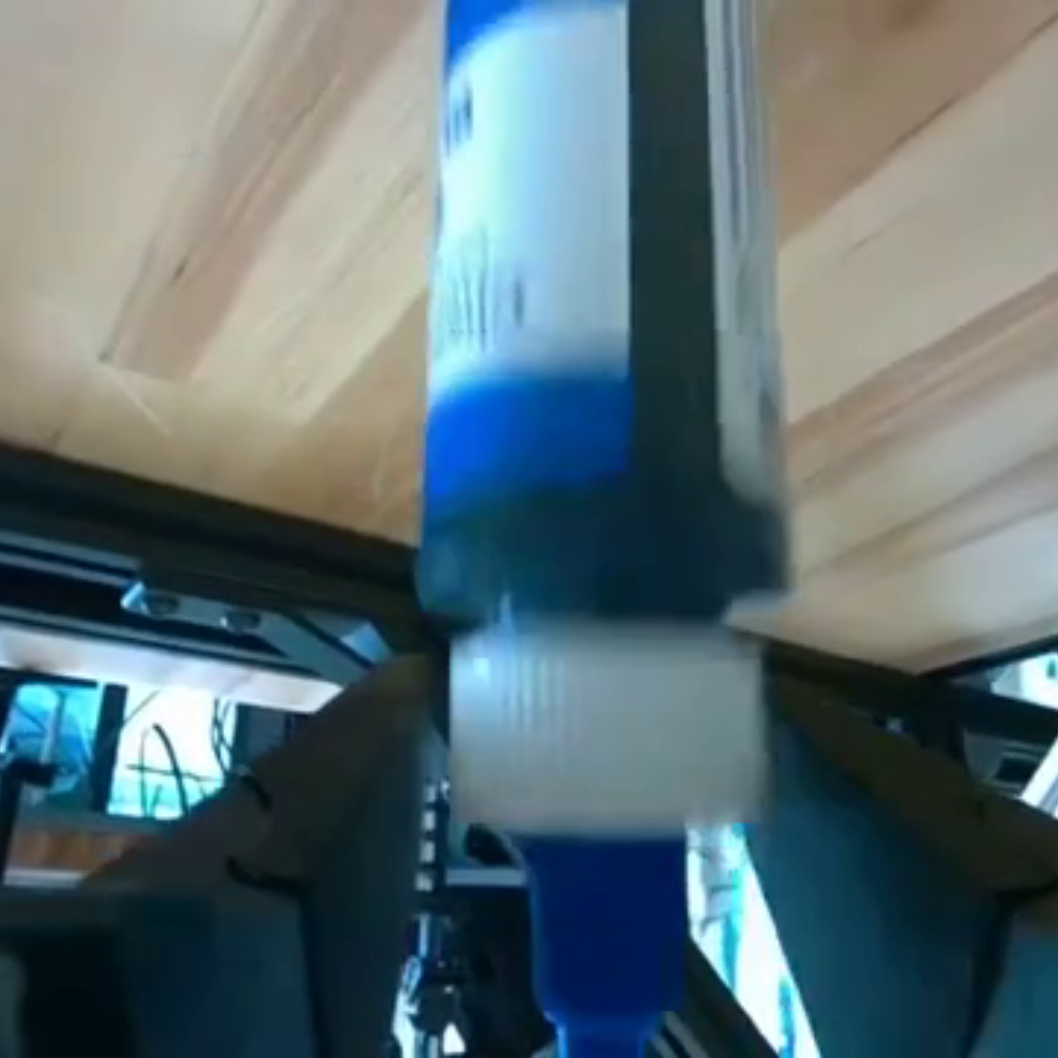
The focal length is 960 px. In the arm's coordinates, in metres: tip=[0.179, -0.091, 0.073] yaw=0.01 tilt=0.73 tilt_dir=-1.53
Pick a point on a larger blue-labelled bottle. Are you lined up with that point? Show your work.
Larger blue-labelled bottle: pixel (618, 680)
Spot straight below the gripper: (552, 201)
Gap right in the picture: about 0.000 m
Gap up in the picture: about 0.027 m, ignoring height (the point only appears below the landing spot because of the viewpoint)
Picture right, in the arm's axes = (cos(yaw), sin(yaw)) = (cos(0.01), sin(0.01)) = (1.000, 0.010)
Picture up, in the arm's axes = (-sin(yaw), cos(yaw)) = (-0.010, 1.000)
Move = gap right * picture right + gap up * picture up = 0.000 * (1.000, 0.010) + 0.027 * (-0.010, 1.000) = (0.000, 0.027) m
Target = tip + move = (0.179, -0.091) + (0.000, 0.027) = (0.179, -0.064) m
Length of the move = sqrt(0.000^2 + 0.027^2) = 0.027 m
Lined up (within 0.02 m)? 0.027 >= 0.02, so no
